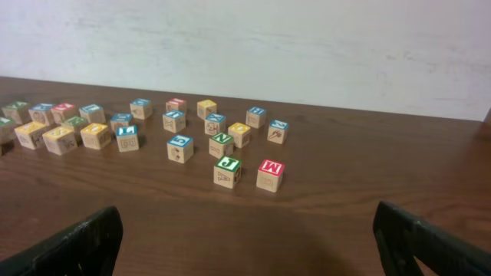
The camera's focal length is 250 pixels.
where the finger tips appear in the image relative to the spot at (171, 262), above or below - above
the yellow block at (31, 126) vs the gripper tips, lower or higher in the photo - higher
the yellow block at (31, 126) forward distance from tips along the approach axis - 11 inches
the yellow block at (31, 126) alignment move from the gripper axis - left by 13 inches, down by 3 inches
